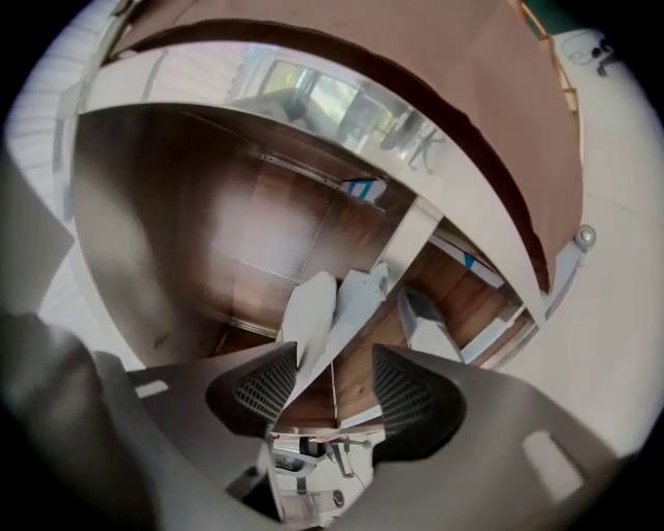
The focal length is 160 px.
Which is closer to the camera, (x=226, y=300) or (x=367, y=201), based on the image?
(x=367, y=201)

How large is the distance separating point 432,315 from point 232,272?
0.61 metres

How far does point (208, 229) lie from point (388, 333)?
554 mm

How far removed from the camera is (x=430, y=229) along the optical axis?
0.08m

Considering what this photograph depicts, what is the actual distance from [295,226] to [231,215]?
19.7cm

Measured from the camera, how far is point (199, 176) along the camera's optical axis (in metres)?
0.16

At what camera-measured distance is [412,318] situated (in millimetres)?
337

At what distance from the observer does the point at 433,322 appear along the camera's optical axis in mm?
295

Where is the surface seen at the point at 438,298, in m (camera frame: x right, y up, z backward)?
(0.259, -0.081, -0.341)

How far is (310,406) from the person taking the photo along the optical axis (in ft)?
1.66

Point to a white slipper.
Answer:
[309,316]

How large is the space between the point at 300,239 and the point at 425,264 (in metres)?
0.40

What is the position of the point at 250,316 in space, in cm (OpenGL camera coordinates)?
(-39.0, -24.1, -66.5)

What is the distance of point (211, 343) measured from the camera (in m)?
0.42

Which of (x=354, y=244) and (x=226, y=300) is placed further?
(x=226, y=300)

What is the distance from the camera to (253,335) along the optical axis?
67.2 cm

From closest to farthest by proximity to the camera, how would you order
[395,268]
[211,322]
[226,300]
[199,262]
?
1. [395,268]
2. [199,262]
3. [211,322]
4. [226,300]

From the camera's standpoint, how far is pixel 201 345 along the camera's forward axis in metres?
0.34
